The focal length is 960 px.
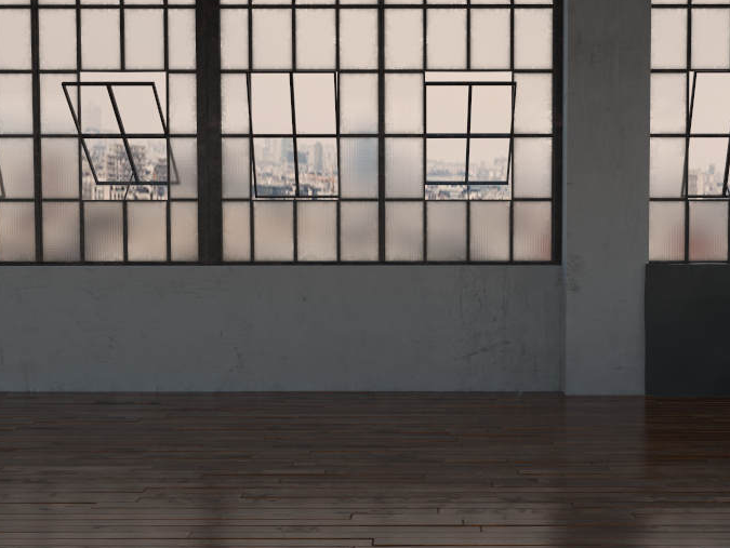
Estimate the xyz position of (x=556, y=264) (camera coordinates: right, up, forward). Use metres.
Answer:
(1.35, 0.07, 6.69)

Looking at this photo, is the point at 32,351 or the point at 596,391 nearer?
the point at 596,391

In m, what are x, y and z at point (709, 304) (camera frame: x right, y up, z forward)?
(2.35, -0.21, 6.39)

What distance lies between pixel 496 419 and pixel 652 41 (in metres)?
2.94

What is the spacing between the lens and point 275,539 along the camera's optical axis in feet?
11.5

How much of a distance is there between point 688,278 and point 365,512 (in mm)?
3514

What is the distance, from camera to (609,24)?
6380mm

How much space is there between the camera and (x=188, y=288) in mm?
6823

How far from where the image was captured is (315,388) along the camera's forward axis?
6.80 m

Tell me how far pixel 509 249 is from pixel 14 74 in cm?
370

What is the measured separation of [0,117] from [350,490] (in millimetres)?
4256

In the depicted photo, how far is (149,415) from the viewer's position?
19.6 ft

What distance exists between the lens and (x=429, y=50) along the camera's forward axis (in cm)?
672

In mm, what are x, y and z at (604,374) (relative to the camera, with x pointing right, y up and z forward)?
(1639, -690, 6479)

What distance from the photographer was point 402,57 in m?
6.74

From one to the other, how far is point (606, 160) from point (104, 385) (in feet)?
12.6

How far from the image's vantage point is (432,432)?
5.34m

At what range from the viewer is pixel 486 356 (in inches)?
264

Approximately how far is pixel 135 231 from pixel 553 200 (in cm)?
296
